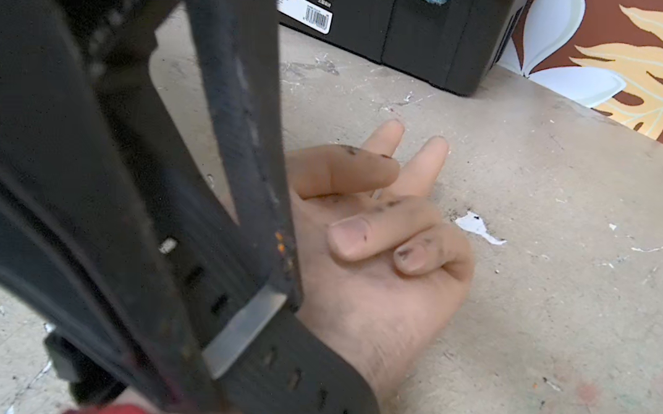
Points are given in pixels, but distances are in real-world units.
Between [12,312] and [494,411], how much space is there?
184mm

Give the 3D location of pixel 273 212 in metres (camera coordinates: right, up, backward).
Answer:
(-0.011, -0.001, -0.079)

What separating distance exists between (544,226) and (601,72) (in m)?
0.336

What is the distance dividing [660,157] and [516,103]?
0.479 feet

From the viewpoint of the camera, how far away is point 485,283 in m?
0.210

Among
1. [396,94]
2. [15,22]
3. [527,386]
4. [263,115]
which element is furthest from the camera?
[396,94]

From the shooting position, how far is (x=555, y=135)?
38.5 centimetres

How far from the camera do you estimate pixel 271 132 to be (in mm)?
77

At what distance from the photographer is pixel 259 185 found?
0.254ft

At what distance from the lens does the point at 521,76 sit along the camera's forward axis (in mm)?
510

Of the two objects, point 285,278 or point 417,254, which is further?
point 417,254

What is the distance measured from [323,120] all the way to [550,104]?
286mm

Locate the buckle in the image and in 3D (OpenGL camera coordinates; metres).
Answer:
(242, 329), at (-0.017, -0.022, -0.078)

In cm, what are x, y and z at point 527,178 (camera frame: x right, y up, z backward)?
(15.0, 1.9, -31.1)

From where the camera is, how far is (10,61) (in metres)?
0.044

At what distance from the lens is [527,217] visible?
26.7cm

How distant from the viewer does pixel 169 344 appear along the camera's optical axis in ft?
0.200

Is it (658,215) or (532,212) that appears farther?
(658,215)
